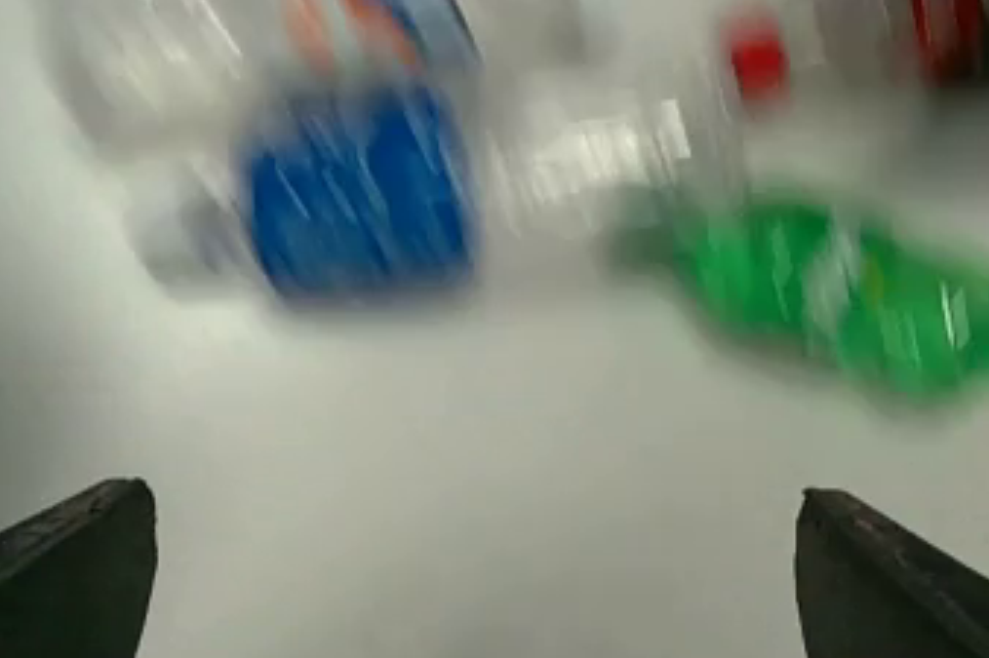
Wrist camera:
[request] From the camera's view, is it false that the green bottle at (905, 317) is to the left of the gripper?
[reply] yes
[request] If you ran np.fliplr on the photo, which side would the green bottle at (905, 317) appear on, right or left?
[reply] left
